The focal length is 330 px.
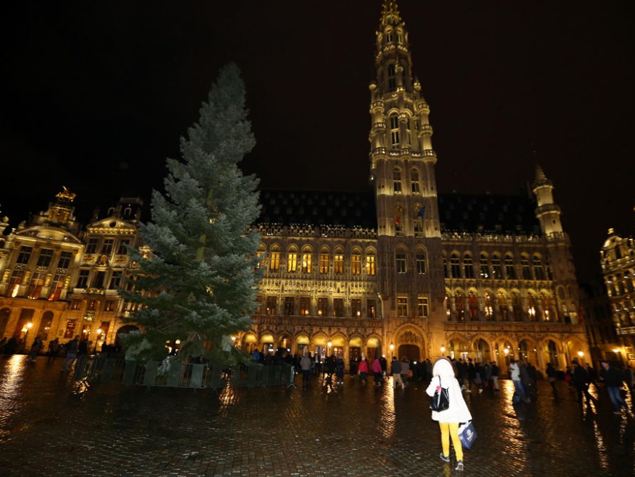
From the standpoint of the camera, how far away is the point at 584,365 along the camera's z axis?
34740 millimetres

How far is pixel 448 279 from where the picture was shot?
38178 mm

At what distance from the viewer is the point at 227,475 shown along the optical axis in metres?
5.46

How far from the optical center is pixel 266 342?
35.8 metres

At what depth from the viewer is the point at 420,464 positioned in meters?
6.27

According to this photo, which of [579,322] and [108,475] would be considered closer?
[108,475]

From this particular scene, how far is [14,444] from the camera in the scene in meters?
6.25

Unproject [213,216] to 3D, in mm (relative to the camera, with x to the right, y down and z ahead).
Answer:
(-5192, -1112, 16773)

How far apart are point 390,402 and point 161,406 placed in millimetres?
8598

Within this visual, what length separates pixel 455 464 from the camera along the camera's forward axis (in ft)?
20.6

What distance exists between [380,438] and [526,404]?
10.3 m

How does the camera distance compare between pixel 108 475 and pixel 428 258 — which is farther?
pixel 428 258

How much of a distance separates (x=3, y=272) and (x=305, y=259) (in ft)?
112

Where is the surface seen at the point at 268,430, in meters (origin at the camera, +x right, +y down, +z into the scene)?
(-1.20, 4.78, 8.26)

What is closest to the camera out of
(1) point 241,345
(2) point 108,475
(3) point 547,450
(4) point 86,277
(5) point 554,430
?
(2) point 108,475

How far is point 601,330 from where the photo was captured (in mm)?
47201

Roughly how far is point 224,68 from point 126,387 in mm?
17023

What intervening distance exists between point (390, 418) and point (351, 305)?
26.3 metres

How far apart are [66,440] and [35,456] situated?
3.02 feet

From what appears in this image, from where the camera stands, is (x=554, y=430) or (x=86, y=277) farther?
(x=86, y=277)

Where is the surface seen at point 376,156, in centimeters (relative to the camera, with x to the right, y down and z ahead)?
(752, -1040, 4198)

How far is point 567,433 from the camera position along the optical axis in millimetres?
9172

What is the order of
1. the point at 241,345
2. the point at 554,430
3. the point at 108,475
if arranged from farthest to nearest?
1. the point at 241,345
2. the point at 554,430
3. the point at 108,475
